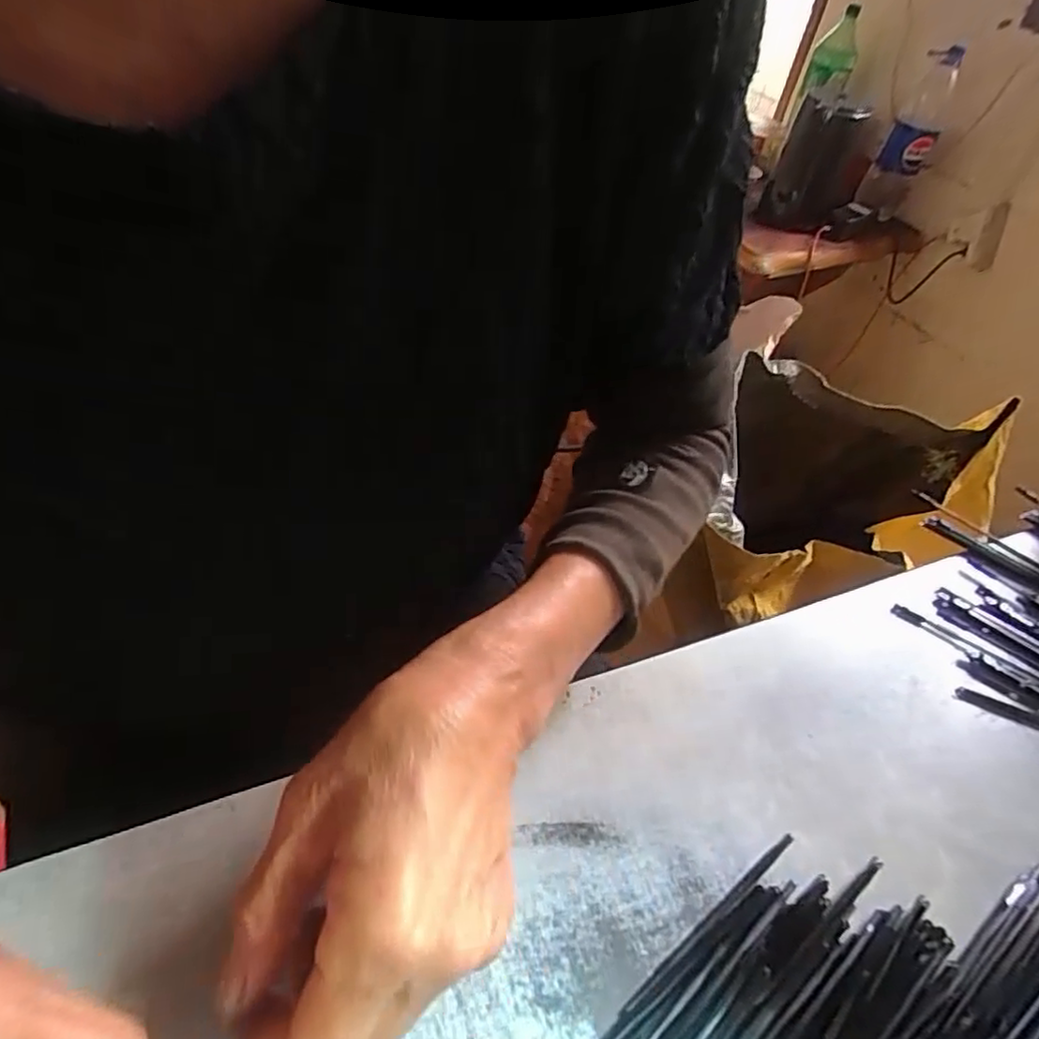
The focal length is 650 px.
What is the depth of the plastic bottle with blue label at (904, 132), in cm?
122.3
